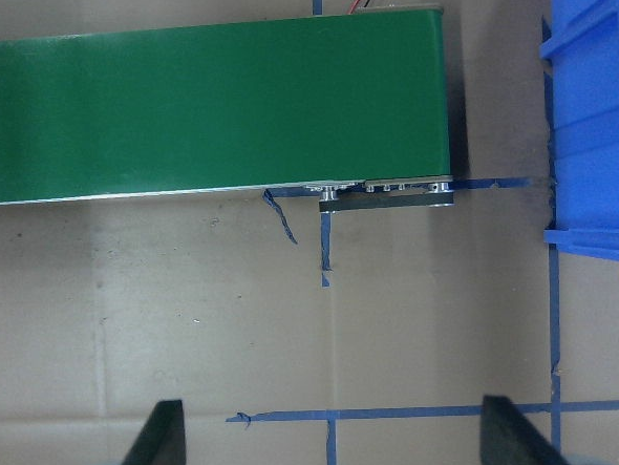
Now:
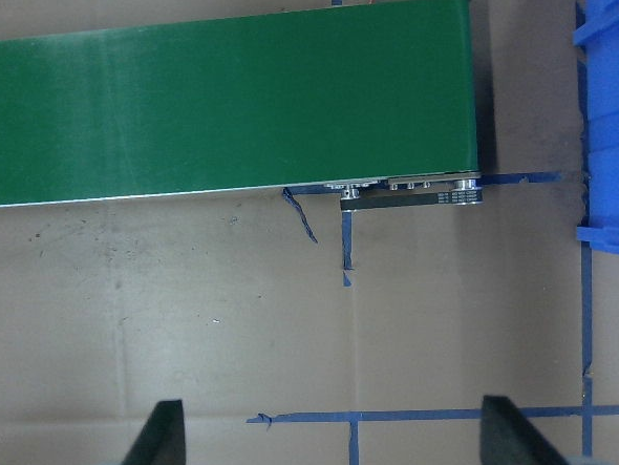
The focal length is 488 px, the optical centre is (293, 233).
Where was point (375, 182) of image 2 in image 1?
[352, 184]
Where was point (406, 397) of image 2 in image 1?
[383, 395]
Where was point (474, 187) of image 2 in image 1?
[447, 190]
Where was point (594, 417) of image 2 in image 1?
[562, 413]
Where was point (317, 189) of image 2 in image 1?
[297, 191]
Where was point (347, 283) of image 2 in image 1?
[326, 284]
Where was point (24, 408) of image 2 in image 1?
[2, 409]
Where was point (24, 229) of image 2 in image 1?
[6, 228]
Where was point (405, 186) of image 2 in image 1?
[381, 188]
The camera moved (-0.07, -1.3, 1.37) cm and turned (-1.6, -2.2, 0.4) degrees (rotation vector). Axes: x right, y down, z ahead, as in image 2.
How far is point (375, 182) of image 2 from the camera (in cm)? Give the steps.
In image 1: (352, 184)
Lens distortion: small
Corrected for the turn = (352, 184) rotated by (1.6, 2.2, -0.4) degrees = (371, 169)
Disparity in y = 169 - 182 = -13 px
Pixels from centre = 169 - 233 = -64 px
Depth = (focal length · move down - pixels from centre · move ahead) / disparity = (488 · (-1.3) - (-64) · 1.37) / (-13) = (-634.4 - (-87.68)) / (-13) = -546.72 / (-13) = 42.1 cm
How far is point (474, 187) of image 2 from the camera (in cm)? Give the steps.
In image 1: (447, 190)
Lens distortion: small
Corrected for the turn = (447, 190) rotated by (1.6, 2.2, -0.4) degrees = (468, 174)
Disparity in y = 174 - 187 = -13 px
Pixels from centre = 174 - 233 = -59 px
Depth = (focal length · move down - pixels from centre · move ahead) / disparity = (488 · (-1.3) - (-59) · 1.37) / (-13) = (-634.4 - (-80.83)) / (-13) = -553.57 / (-13) = 42.6 cm
